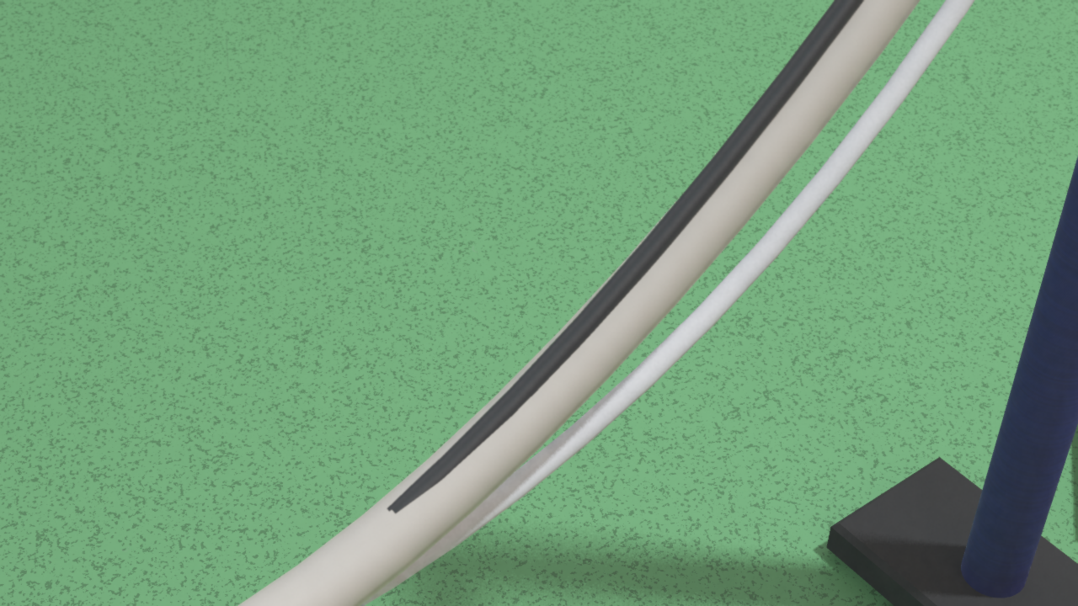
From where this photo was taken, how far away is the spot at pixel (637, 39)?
32.7 inches
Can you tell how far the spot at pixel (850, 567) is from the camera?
22.4 inches
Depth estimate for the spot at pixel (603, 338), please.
12.9 inches
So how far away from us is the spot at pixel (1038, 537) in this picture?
20.9 inches
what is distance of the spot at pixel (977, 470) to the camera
24.0 inches
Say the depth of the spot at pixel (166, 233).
27.8 inches
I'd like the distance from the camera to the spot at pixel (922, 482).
23.0 inches
